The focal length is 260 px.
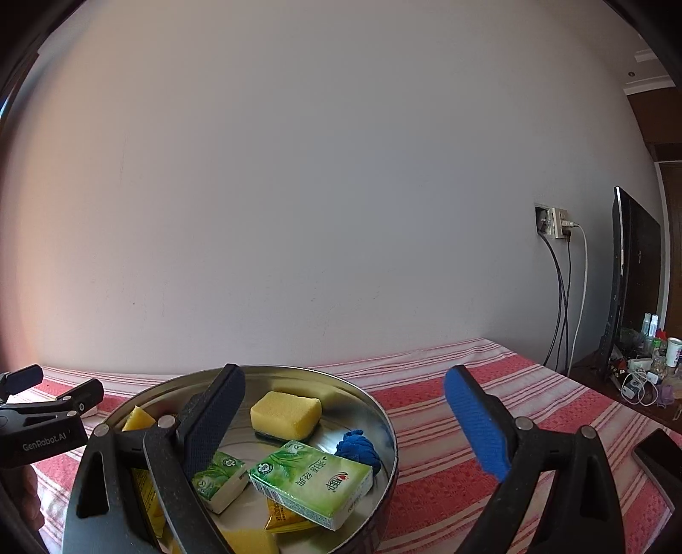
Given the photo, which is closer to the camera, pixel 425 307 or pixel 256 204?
pixel 256 204

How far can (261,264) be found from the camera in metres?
0.404

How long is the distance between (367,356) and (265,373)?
22.5cm

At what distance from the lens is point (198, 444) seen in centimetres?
6.2

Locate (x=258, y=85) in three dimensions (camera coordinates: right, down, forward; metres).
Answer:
(-0.155, -0.369, 0.347)

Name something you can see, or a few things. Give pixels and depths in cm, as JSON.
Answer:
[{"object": "blue cloth", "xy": [356, 448], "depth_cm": 19.6}]

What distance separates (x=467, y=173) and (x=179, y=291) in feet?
1.921

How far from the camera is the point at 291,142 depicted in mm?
381

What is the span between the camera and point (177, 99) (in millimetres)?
317

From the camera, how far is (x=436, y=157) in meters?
0.436

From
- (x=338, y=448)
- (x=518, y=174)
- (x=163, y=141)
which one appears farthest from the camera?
(x=518, y=174)

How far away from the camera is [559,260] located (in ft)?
1.809

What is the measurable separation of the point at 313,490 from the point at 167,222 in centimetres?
43.4

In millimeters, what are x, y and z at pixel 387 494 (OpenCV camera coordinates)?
(24, 112, 111)

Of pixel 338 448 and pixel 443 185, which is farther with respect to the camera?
pixel 443 185

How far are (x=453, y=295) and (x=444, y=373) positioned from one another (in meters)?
0.172

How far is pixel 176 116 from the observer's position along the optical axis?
0.324m

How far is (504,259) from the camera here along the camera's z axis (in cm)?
50.2
